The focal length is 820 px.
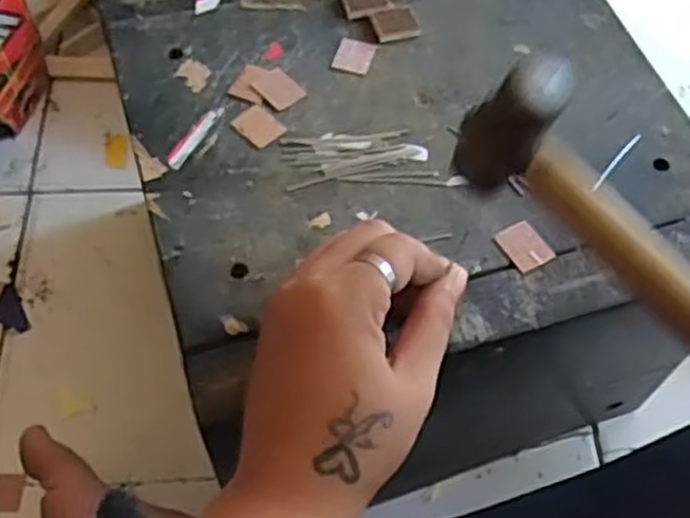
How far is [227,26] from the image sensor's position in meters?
0.449

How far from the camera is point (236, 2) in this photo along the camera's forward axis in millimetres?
459

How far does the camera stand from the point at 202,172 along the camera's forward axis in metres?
0.397

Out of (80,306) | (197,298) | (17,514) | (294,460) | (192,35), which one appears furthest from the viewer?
(80,306)

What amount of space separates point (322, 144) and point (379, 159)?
0.030m

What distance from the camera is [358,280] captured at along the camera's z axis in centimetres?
28.9

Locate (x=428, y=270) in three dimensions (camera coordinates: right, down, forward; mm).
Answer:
(32, 4, 315)

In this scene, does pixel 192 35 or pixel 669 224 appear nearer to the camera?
pixel 669 224

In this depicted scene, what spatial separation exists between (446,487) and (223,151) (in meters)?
0.265

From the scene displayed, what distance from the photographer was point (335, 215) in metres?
0.384

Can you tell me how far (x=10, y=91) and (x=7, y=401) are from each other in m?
0.247

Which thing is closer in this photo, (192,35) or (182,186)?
(182,186)

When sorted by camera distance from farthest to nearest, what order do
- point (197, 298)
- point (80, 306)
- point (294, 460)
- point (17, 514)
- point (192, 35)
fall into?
point (80, 306) → point (17, 514) → point (192, 35) → point (197, 298) → point (294, 460)

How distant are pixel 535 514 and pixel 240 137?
236 millimetres

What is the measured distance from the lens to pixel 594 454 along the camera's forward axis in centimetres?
53.8

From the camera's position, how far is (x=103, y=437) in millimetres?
537

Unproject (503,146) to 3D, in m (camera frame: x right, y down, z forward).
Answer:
(0.048, -0.034, 0.246)

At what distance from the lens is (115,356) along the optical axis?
0.570 metres

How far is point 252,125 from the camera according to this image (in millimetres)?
412

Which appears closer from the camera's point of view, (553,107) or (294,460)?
(553,107)

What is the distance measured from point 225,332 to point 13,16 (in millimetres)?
407

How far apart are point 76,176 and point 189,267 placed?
1.055 ft

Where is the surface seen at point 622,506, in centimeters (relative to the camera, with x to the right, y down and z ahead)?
(13.0, 11.6, 37.8)
